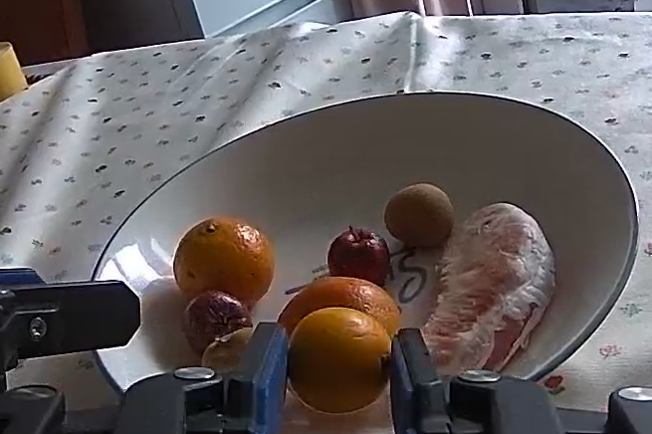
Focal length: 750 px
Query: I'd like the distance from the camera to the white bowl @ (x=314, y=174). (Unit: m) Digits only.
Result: 0.350
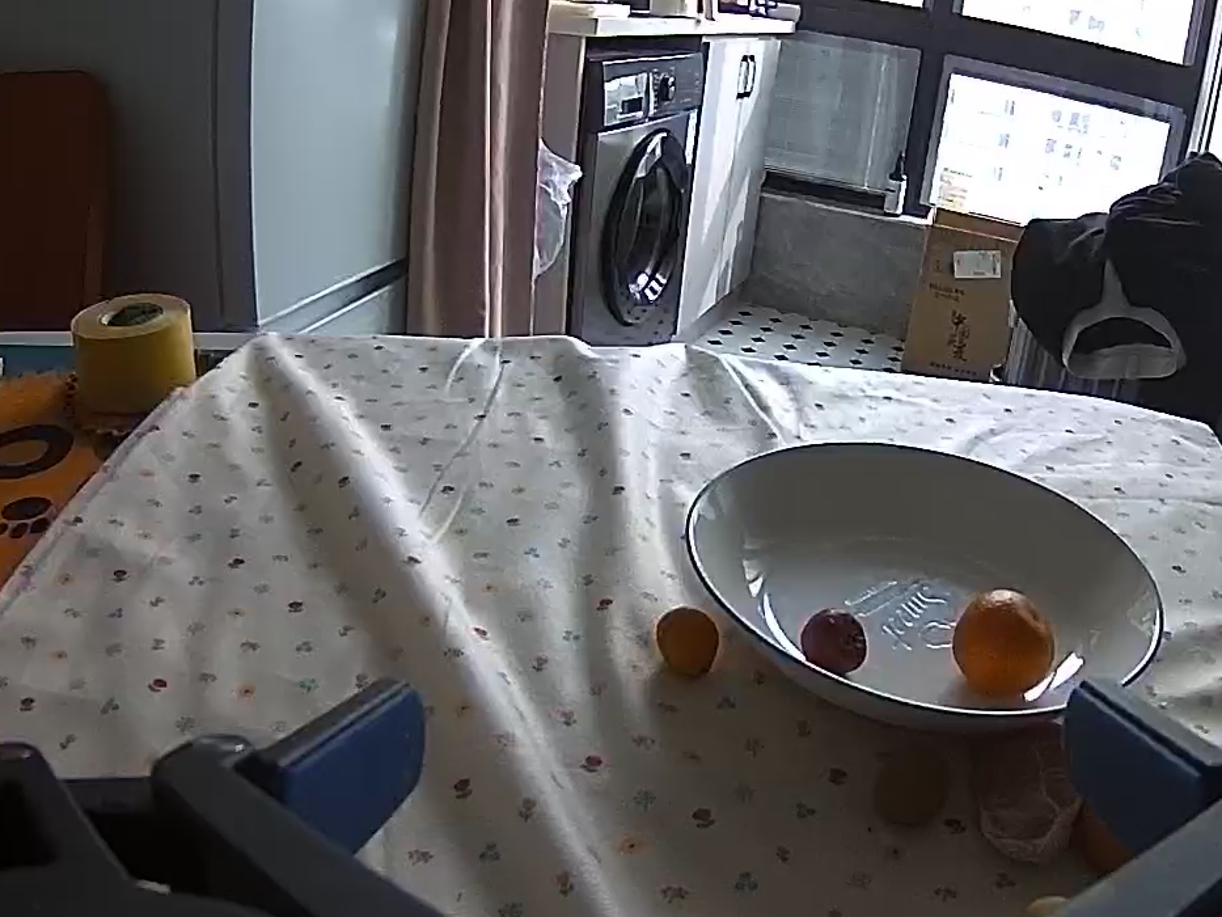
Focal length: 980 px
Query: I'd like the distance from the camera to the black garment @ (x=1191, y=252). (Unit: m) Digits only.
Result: 1.273
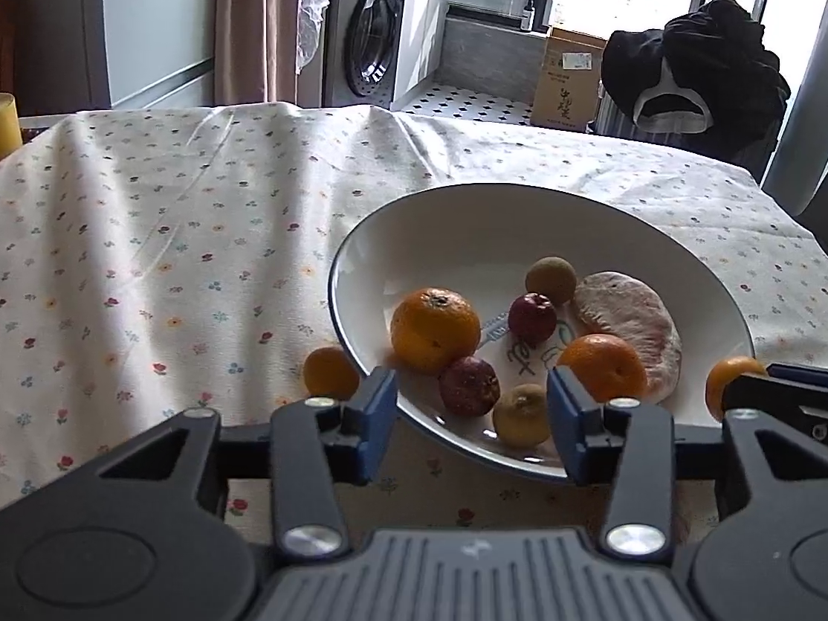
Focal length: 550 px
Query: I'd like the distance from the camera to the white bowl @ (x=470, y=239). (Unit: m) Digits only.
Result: 0.320
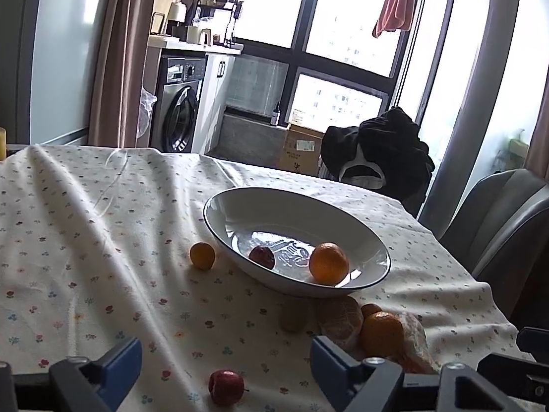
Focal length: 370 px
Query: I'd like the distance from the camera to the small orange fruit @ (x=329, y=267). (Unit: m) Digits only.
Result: 0.350
